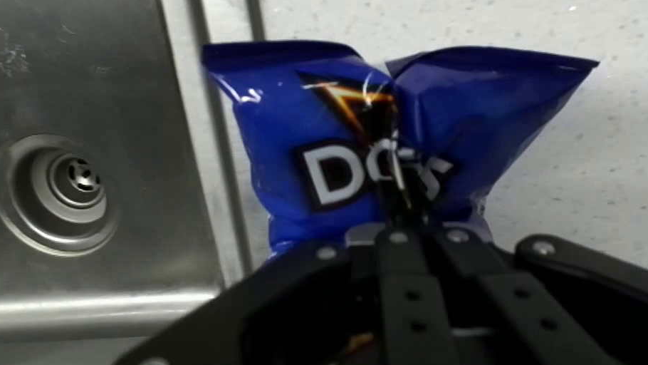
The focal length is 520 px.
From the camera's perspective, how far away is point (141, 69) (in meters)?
0.403

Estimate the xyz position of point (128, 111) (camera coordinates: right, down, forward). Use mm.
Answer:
(-161, -58, 418)

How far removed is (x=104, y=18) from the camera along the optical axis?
38.8 cm

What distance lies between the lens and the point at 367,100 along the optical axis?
14.7cm

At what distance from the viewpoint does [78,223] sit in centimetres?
48.5

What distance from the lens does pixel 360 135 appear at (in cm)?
14.9

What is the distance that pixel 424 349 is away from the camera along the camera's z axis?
0.271 feet

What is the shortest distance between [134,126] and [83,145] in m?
0.053

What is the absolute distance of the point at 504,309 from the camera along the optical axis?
94mm

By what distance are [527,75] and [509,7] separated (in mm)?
131

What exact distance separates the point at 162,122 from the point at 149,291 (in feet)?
0.513

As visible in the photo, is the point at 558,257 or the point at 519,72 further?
the point at 519,72

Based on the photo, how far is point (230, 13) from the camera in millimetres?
257

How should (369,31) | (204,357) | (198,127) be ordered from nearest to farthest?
1. (204,357)
2. (369,31)
3. (198,127)

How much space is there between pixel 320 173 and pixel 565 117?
0.590ft

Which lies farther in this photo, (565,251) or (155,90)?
(155,90)

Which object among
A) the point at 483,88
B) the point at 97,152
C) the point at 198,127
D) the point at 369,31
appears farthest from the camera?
the point at 97,152

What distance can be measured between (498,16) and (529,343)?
8.27 inches

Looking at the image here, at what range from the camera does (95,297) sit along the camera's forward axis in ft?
1.555

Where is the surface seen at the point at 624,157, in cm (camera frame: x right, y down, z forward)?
(15.9, -1.4, 28.3)

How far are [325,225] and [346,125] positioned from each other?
3.1 cm

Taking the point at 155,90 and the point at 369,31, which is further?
the point at 155,90

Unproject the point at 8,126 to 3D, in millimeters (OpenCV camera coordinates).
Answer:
(-270, -48, 432)
